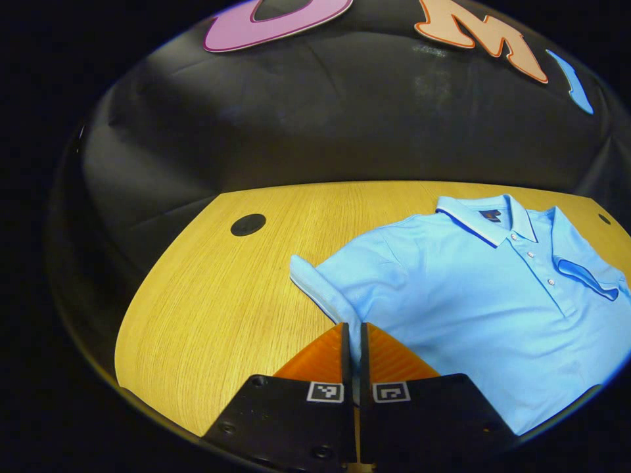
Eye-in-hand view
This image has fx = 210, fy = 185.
(1) does the camera sit more than 8 centimetres from the light blue polo shirt at (482,295)
True or false?
Solution: true
(2) what is distance of point (263,300) to the camera
No need to be exact.
Solution: 17 centimetres
(3) What's the spatial distance between the wooden table at (225,289) and the light blue polo shirt at (482,295)? No need to be exact.
Solution: 24 centimetres
(4) How far away from the viewer does the wooden table at (225,289) sit? No need to be exact.
Solution: 19 centimetres
(5) How far is point (501,121) from point (309,295)? No need to be exact.
Solution: 44 centimetres
(6) Camera distance of point (491,161)? No need to be exact.
Solution: 27 centimetres
(7) Check which of point (395,207) and point (431,251) is farther from the camera.
Solution: point (395,207)
